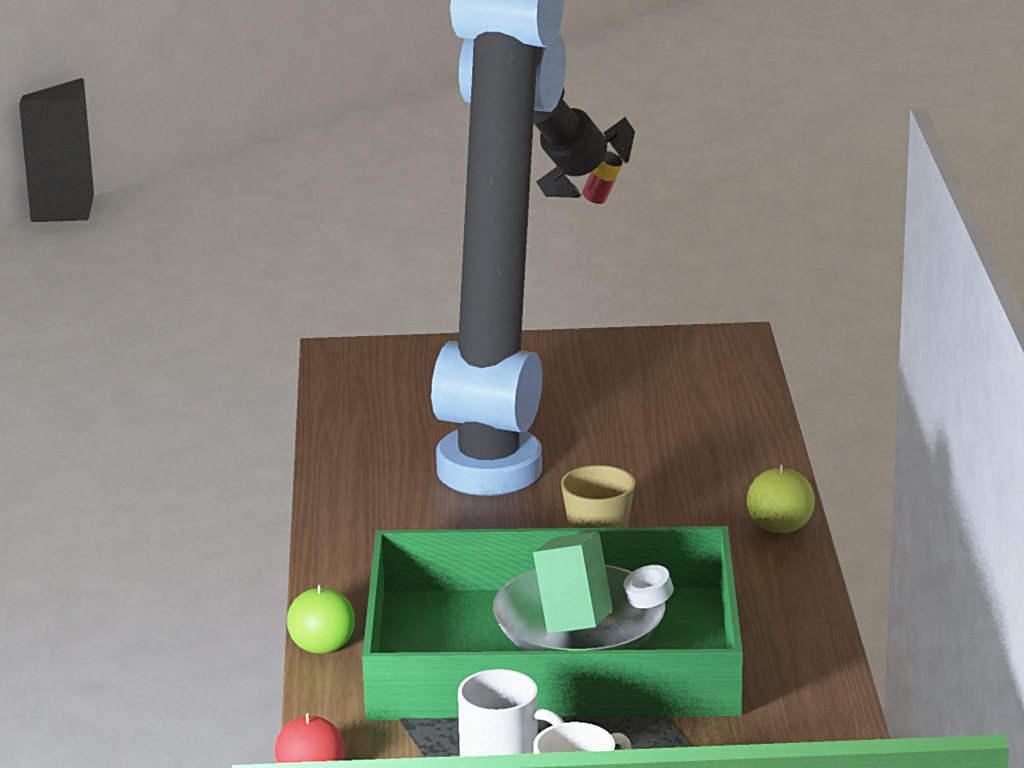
Operator: How far from the camera would you say the spot at pixel (x=577, y=455) is? Round it.
Robot: 349 cm
Operator: In terms of depth, which comes first from the camera: the spot at pixel (x=260, y=363) or the battery at (x=602, y=179)?
Robot: the battery at (x=602, y=179)
Operator: Along the viewing direction, how far away is the cup at (x=598, y=496)? Round it.
Robot: 330 cm
Operator: I want the one farther from the camera, the spot at pixel (x=559, y=121) or the box at (x=573, y=582).
Robot: the spot at pixel (x=559, y=121)
Operator: Which is at a greater distance from the camera, the spot at pixel (x=460, y=666) or the spot at pixel (x=889, y=198)?
Robot: the spot at pixel (x=889, y=198)
Operator: How far is the spot at pixel (x=754, y=518) from where the picture was taken? Round it.
Robot: 329 cm
